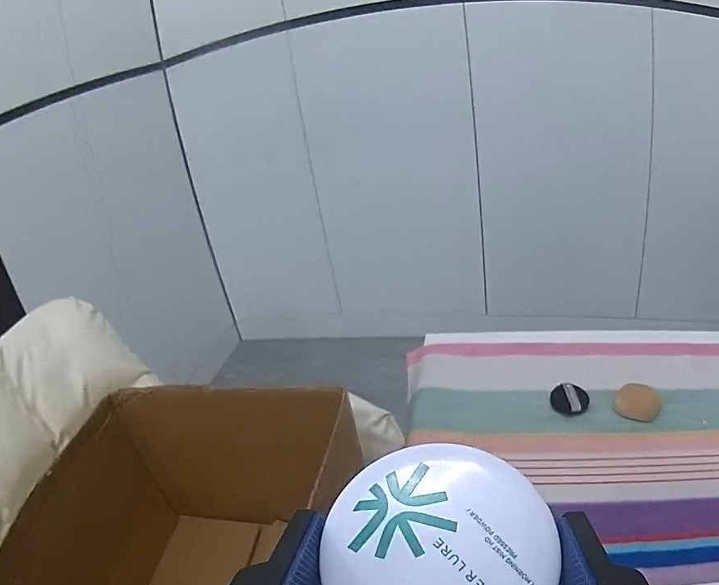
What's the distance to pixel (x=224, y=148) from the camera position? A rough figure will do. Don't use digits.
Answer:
one hundred forty-eight centimetres
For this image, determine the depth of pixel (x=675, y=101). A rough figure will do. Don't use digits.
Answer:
one hundred five centimetres
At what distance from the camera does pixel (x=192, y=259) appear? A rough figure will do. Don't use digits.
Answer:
one hundred fifty-nine centimetres
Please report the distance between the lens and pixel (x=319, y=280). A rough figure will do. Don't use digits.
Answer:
one hundred sixty-two centimetres
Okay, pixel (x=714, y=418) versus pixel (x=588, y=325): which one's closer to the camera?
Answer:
pixel (x=714, y=418)
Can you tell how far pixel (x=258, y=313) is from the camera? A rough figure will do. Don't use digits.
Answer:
one hundred seventy-six centimetres
